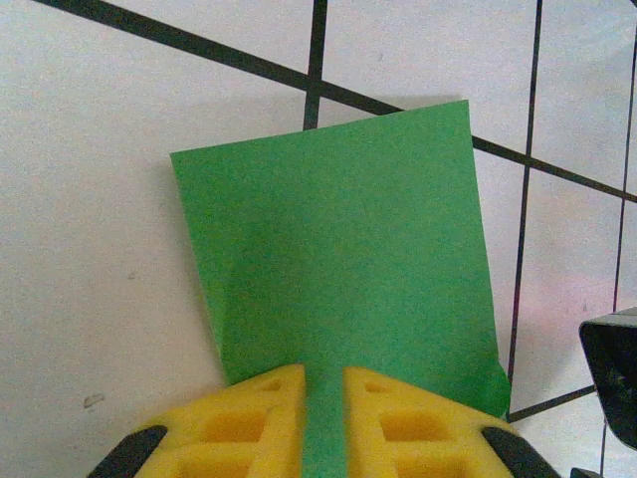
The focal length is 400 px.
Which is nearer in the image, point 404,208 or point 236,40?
point 236,40

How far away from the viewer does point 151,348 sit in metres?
0.076

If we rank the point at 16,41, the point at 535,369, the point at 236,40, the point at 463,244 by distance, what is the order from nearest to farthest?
the point at 16,41 → the point at 236,40 → the point at 463,244 → the point at 535,369

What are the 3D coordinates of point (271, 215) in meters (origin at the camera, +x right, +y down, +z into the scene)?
(-0.010, -0.006, 0.087)

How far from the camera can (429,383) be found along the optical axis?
12.1 cm

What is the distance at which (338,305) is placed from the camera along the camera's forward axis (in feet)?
0.326

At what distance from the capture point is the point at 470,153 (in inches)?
4.95

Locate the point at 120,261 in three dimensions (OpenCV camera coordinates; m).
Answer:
(-0.036, 0.004, 0.072)

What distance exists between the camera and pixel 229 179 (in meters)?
0.081

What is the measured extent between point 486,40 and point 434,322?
9.6cm

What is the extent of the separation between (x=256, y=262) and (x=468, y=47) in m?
0.100

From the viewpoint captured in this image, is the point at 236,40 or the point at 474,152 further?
the point at 474,152

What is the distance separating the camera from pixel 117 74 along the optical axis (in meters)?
0.070

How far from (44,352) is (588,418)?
0.234m

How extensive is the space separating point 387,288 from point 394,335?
0.046 feet

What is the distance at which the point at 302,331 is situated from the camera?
0.094 metres

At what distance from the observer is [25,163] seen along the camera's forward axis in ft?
0.208

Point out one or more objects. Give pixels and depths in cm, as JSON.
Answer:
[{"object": "paper", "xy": [338, 250], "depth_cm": 9.8}]
